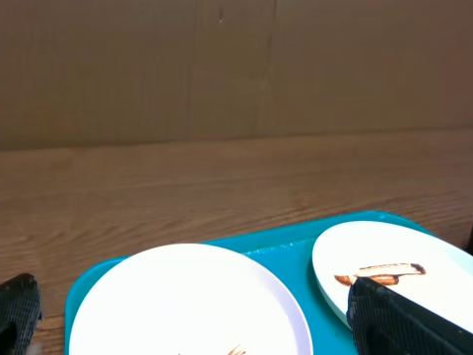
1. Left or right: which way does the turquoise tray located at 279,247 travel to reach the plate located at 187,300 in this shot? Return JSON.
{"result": "left"}
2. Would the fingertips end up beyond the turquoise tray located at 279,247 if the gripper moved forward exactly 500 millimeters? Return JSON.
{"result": true}
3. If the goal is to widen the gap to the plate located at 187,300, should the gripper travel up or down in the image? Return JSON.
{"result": "up"}
